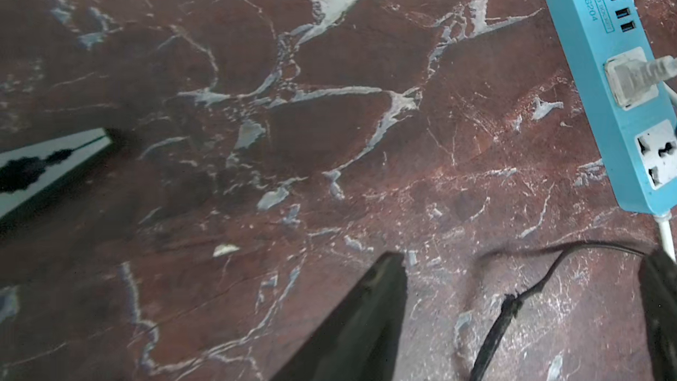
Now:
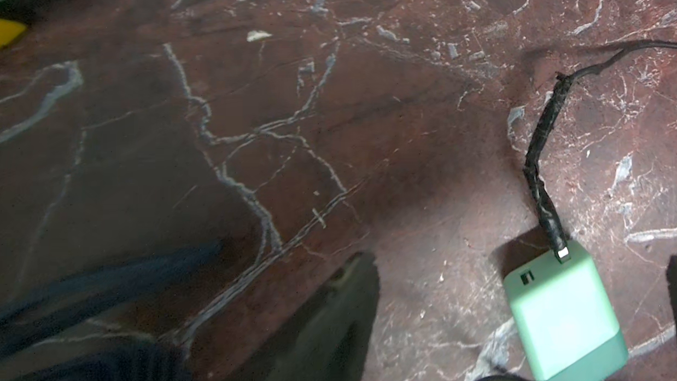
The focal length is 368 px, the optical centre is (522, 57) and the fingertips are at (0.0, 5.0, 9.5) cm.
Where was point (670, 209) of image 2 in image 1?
out of view
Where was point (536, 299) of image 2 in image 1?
out of view
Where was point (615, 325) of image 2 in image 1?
out of view
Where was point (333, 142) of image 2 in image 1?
[283, 361]
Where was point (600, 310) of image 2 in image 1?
out of view
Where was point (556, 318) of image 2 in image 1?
out of view
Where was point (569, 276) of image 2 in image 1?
out of view
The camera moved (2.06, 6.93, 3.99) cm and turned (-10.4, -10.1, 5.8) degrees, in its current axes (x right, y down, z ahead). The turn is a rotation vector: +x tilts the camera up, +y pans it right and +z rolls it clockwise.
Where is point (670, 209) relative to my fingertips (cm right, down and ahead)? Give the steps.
Match in image 1: out of view, so can't triangulate
Depth: about 19.7 cm
Right of the camera: about 8.0 cm
Down from the camera: about 7.6 cm
From the fingertips = (right, down, depth) - fingertips = (8.0, 7.6, 19.7) - (0.0, 5.0, 9.5) = (8.0, 2.6, 10.2) cm
If I closed now, would that point be between the fingertips? no
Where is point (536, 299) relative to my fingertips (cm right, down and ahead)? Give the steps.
Match in image 1: out of view, so can't triangulate
Depth: about 15.3 cm
Right of the camera: about 0.6 cm
Down from the camera: about 9.4 cm
From the fingertips = (right, down, depth) - fingertips = (0.6, 9.4, 15.3) - (0.0, 5.0, 9.5) = (0.6, 4.4, 5.8) cm
If I closed now, would that point be between the fingertips? no
